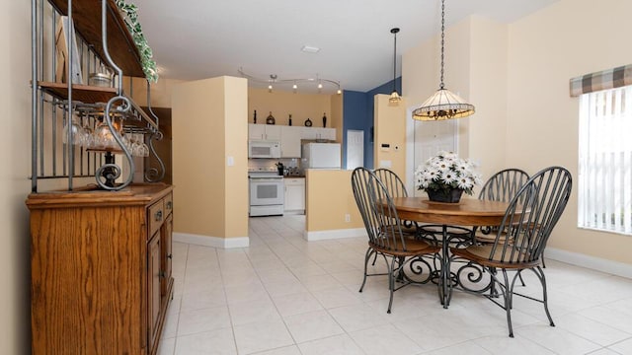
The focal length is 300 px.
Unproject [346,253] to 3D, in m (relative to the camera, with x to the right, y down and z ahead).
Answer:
(0.37, 0.95, 3.70)

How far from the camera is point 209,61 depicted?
5.24 metres

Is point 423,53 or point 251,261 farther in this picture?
point 423,53

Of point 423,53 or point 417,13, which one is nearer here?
point 417,13

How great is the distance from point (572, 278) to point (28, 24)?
4.32 metres

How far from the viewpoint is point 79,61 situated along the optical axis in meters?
1.56

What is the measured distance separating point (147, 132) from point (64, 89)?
1.17m

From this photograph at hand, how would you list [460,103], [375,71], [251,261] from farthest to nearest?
[375,71] > [251,261] > [460,103]

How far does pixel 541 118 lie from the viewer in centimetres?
357

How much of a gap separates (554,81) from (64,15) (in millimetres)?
4459

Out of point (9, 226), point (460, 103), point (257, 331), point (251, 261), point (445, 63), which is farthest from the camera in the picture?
point (445, 63)

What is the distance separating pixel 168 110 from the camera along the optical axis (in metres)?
6.28

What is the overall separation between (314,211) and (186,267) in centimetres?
192

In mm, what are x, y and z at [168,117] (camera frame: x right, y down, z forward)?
(-3285, -1329, 6664)

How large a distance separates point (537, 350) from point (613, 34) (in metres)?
3.20

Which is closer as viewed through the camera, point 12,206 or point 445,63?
point 12,206

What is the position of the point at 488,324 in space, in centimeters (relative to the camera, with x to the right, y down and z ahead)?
(115, 98, 199)

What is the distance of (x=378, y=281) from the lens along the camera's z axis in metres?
2.76

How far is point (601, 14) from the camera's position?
9.98 feet

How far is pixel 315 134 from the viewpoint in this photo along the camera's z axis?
7.26 metres

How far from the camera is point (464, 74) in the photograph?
372 cm

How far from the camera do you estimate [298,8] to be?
11.5ft

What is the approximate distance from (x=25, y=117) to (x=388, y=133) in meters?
4.29
